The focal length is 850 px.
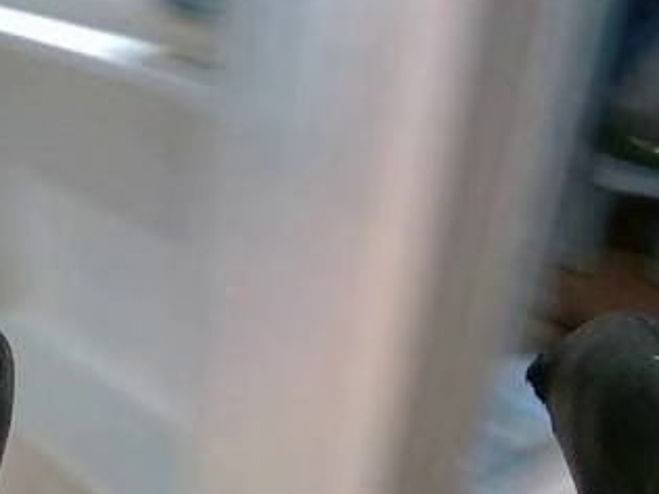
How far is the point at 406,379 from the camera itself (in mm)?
319

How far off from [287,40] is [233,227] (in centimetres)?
6.3

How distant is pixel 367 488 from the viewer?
329mm

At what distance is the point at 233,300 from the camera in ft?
0.979

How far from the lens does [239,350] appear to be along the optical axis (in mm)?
305

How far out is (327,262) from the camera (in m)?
0.293

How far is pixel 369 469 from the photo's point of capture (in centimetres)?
32.5

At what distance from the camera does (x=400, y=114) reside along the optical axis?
0.899 feet

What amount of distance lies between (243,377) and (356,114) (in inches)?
4.10

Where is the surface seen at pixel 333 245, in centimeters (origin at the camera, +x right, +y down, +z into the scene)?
(0.1, 0.0, 29.1)

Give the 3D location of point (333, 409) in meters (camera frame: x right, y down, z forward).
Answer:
(0.001, 0.060, 0.314)

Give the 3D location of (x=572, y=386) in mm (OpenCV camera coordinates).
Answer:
(27, 16, 99)

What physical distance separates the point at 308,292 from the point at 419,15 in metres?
0.096

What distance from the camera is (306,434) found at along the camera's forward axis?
0.319m

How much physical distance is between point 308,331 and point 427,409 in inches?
2.69

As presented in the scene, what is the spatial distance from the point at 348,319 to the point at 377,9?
10.3cm

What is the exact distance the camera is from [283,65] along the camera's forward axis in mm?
269
